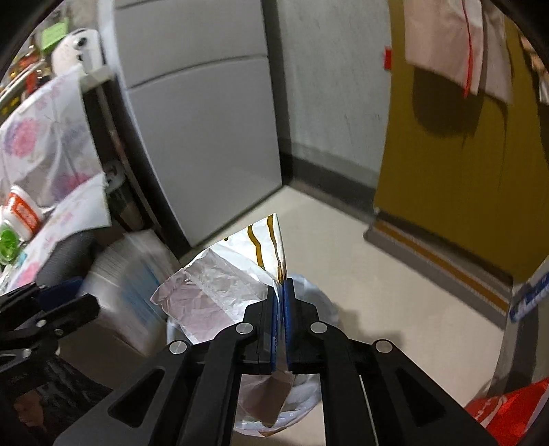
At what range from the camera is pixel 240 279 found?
0.13 metres

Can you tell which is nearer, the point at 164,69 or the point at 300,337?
the point at 300,337

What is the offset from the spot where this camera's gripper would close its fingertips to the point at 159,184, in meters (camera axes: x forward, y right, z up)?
(0.422, -0.350, 0.183)

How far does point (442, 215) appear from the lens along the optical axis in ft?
1.71

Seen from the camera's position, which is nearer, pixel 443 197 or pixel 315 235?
pixel 443 197

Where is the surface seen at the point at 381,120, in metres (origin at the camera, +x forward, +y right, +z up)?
(0.559, 0.343, 0.372)

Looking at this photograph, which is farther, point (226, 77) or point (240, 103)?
point (240, 103)

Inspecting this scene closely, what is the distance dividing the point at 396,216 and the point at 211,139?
67.8cm

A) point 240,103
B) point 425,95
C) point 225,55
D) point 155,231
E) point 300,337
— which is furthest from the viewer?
point 155,231

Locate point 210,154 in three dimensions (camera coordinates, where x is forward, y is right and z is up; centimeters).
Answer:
(63.3, -21.5, 25.8)

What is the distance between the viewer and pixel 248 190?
84.1 cm

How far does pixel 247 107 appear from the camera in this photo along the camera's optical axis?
2.082 ft

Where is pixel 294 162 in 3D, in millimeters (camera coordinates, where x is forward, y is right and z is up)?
(965, 84, 339)

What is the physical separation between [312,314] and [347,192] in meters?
0.85

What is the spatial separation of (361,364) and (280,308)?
0.05m

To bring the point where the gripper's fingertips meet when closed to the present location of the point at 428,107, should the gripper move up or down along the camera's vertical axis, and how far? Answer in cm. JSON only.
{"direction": "up", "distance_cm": 36.1}

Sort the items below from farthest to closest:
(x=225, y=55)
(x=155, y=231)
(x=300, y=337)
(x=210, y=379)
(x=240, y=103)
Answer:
(x=155, y=231) > (x=240, y=103) > (x=225, y=55) > (x=300, y=337) > (x=210, y=379)

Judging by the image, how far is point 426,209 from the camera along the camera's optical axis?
560mm

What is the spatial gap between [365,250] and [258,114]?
624 mm

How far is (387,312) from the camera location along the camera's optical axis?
53.8cm

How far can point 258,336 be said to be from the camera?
7.6 centimetres

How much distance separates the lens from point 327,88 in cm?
61.1

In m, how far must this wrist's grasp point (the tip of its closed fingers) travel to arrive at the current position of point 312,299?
0.21

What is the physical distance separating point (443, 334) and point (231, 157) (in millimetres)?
925

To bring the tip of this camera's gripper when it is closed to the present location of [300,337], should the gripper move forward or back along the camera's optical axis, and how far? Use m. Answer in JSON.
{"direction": "back", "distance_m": 0.053}

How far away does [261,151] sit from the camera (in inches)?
31.14

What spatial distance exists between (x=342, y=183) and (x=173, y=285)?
2.717 feet
